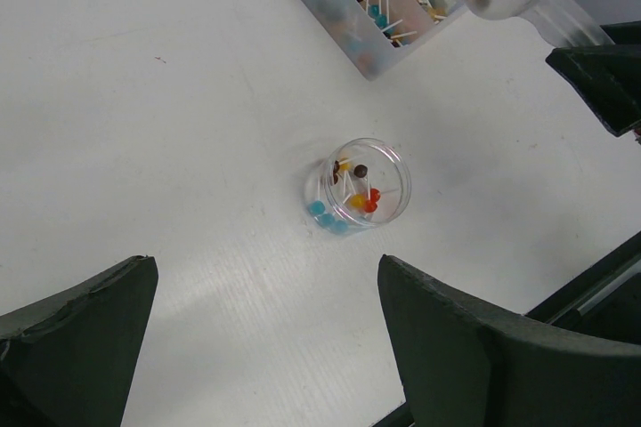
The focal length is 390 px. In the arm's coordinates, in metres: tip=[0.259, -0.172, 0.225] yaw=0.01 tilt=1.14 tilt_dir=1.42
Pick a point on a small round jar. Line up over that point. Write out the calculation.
Small round jar: at (359, 181)
Spot straight below the gripper: (193, 291)
Gap right in the image ≈ 0.163 m
Gap up in the image ≈ 0.114 m
Image right, in the arm's axes = (cos(yaw), sin(yaw)) = (cos(0.01), sin(0.01)) = (1.000, 0.010)
Image up, in the arm's axes = (-sin(yaw), cos(yaw)) = (-0.010, 1.000)
Move = gap right · image right + gap up · image up = 0.163 · (1.000, 0.010) + 0.114 · (-0.010, 1.000) = (0.162, 0.116) m
Target = tip + move = (0.259, -0.172) + (0.162, 0.116) = (0.421, -0.056) m
Distance to move = √(0.162² + 0.116²) = 0.199 m
Lined up already (within 0.02 m)? 0.199 ≥ 0.02, so no
